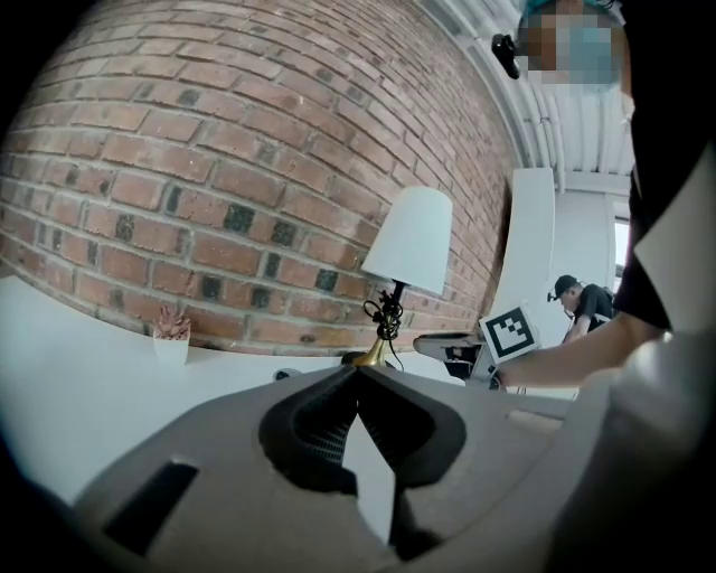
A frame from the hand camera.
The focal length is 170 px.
Need to know how much deeper the spot at (491, 160) is than the spot at (412, 237). 40.1 cm
